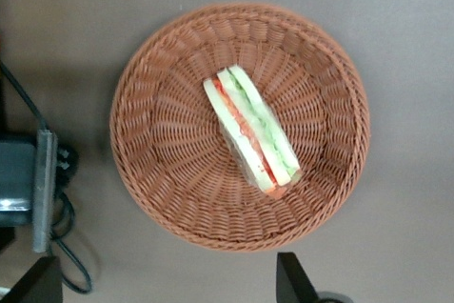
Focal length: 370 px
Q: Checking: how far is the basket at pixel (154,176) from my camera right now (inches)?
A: I'd estimate 18.4 in.
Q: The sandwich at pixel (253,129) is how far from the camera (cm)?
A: About 37.5 cm from the camera.
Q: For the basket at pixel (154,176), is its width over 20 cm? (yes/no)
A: Yes.
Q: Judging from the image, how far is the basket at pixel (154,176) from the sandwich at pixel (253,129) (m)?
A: Approximately 0.160 m.
